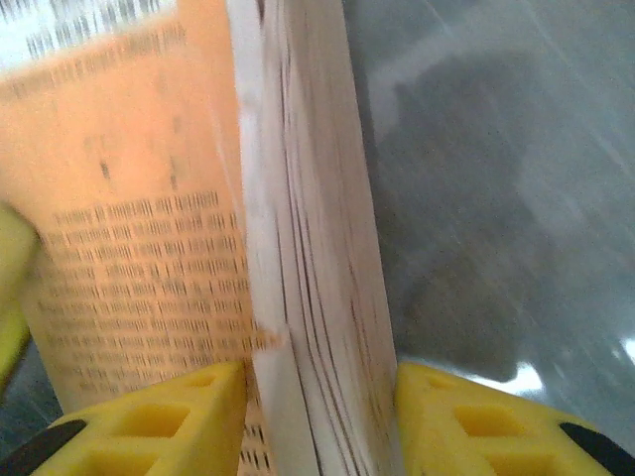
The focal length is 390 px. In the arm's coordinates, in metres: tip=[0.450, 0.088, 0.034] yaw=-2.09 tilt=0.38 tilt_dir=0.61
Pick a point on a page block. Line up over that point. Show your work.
Page block: pixel (308, 248)
Going straight down, the gripper lands at: (323, 380)
Gap right in the picture ≈ 0.001 m
Gap up in the picture ≈ 0.038 m
Picture right, in the arm's axes = (cos(yaw), sin(yaw)) = (cos(-2.09), sin(-2.09)) = (-0.496, -0.868)
Picture up, in the arm's axes = (-sin(yaw), cos(yaw)) = (0.868, -0.496)
Move = gap right × picture right + gap up × picture up = 0.001 × (-0.496, -0.868) + 0.038 × (0.868, -0.496) = (0.032, -0.020) m
Target = tip + move = (0.450, 0.088) + (0.032, -0.020) = (0.482, 0.068) m
Length of the move = √(0.032² + (-0.020)²) = 0.038 m
Lined up before moving (within 0.02 m)? 0.038 ≥ 0.02, so no
